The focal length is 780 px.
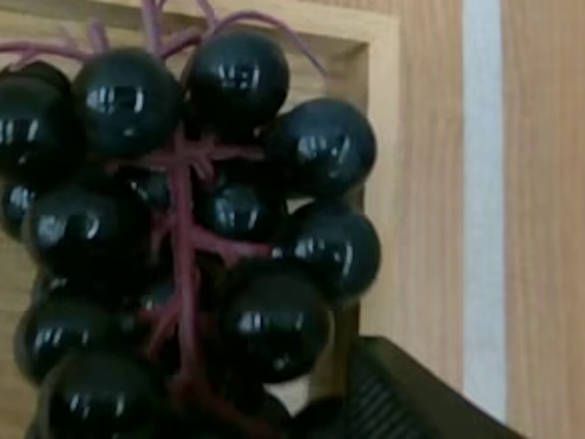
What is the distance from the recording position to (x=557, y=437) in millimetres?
211

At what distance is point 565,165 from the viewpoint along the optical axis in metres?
0.222

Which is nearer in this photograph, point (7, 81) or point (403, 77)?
point (7, 81)

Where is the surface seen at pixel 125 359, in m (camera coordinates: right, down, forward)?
(-0.027, 0.023, 0.126)

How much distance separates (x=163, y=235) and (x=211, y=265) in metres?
0.011

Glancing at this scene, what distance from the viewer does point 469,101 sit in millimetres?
217

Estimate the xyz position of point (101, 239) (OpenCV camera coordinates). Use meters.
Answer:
(-0.035, 0.004, 0.142)

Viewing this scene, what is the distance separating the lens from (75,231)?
5.53 inches

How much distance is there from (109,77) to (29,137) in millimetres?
19

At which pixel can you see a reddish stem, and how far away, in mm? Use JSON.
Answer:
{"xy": [175, 309], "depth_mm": 145}

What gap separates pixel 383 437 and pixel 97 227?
6.7cm

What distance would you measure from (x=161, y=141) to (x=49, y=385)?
4.9 cm

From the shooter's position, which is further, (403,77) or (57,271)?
(403,77)

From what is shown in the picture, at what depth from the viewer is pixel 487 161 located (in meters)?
0.216

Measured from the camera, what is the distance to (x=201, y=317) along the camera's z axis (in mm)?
145

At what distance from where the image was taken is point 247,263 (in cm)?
14.4

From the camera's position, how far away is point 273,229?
0.156m

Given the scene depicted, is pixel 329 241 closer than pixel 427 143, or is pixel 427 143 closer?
pixel 329 241
